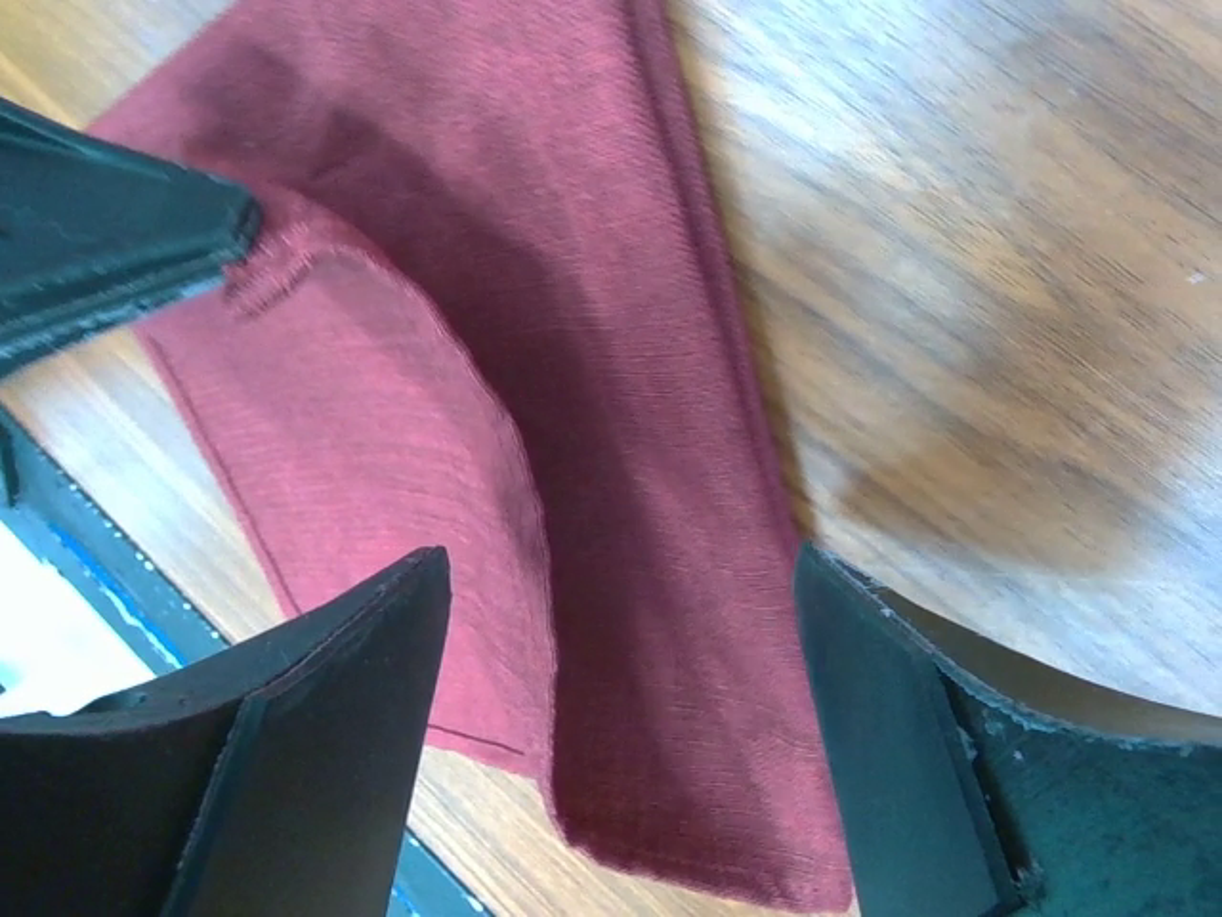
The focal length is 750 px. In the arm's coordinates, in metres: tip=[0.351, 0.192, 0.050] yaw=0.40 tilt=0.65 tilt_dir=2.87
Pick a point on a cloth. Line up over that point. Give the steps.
Cloth: pixel (472, 348)
Where the gripper would land: (691, 491)
Offset right in the image ≈ -0.061 m
Offset up in the image ≈ 0.023 m
Image right, in the arm's axes = (cos(yaw), sin(yaw)) = (cos(0.40), sin(0.40)) = (0.921, 0.389)
Image up, in the arm's axes = (-sin(yaw), cos(yaw)) = (-0.389, 0.921)
Move = offset right × image right + offset up × image up = -0.061 × (0.921, 0.389) + 0.023 × (-0.389, 0.921) = (-0.065, -0.003) m
Goal = tip + move = (0.351, 0.192) + (-0.065, -0.003) = (0.286, 0.189) m
Length of the move = √((-0.065)² + (-0.003)²) = 0.065 m
Lined up to begin with (within 0.02 m)? 0.065 ≥ 0.02, so no
